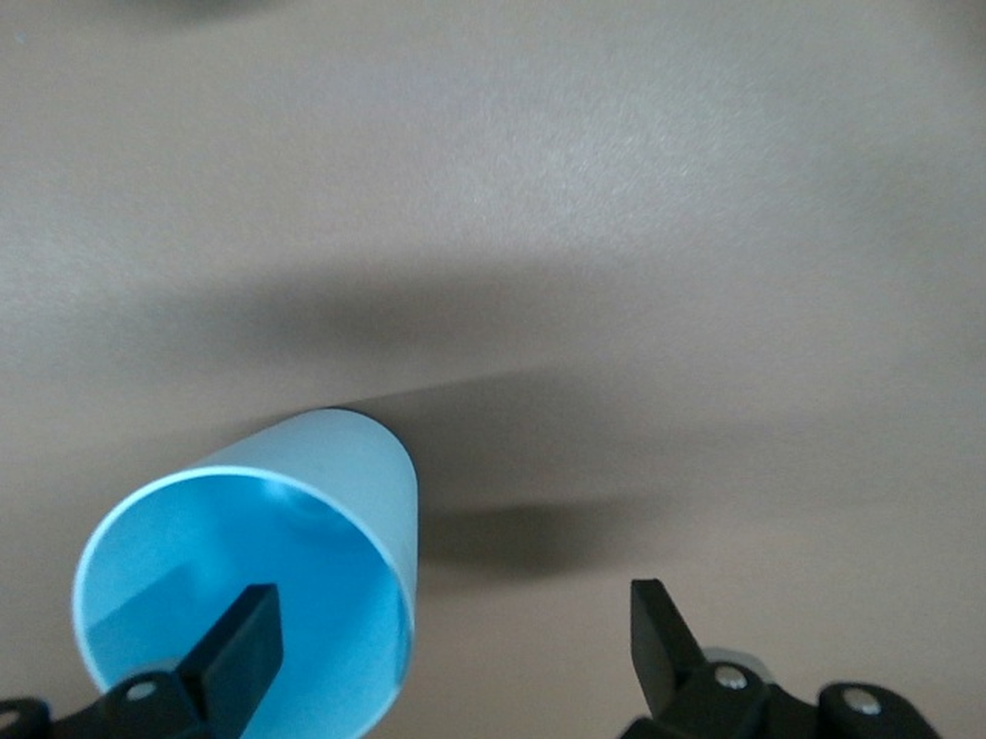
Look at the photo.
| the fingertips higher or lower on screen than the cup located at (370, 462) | lower |
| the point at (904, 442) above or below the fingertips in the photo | above |
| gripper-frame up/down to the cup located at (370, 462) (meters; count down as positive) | -0.03 |
